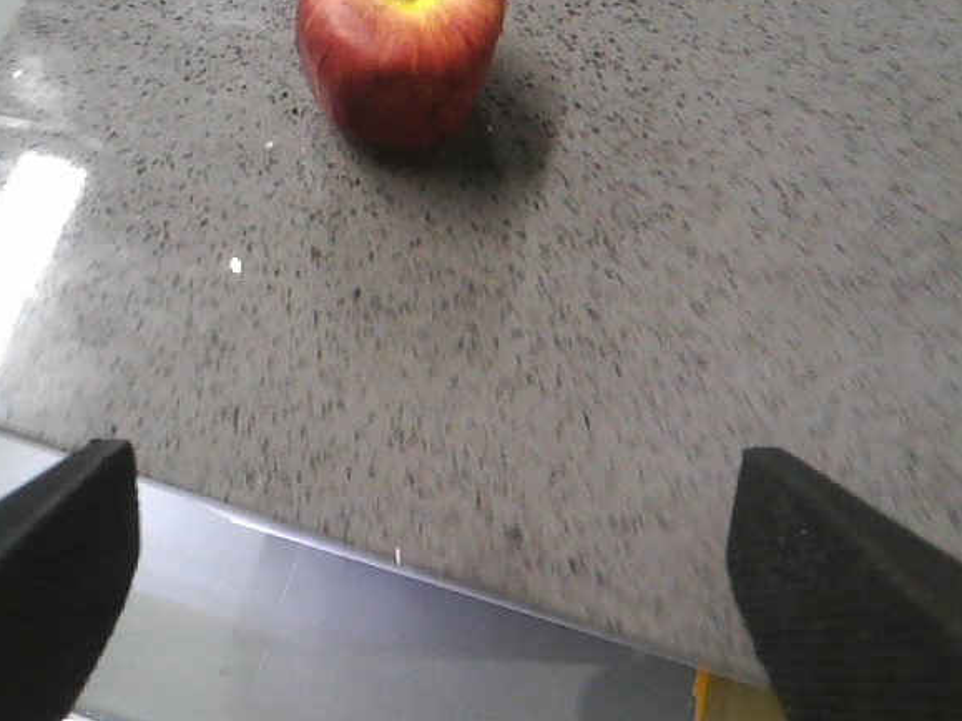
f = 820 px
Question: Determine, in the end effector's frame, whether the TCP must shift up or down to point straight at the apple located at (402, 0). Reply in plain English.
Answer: To aim directly at the apple located at (402, 0), the end effector must shift, in its own frame, up.

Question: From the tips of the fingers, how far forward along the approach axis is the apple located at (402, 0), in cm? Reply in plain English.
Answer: Along where the gripper points, the separation between its tips and the apple located at (402, 0) is 14.9 centimetres.

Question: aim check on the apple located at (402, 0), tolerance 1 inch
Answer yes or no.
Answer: No

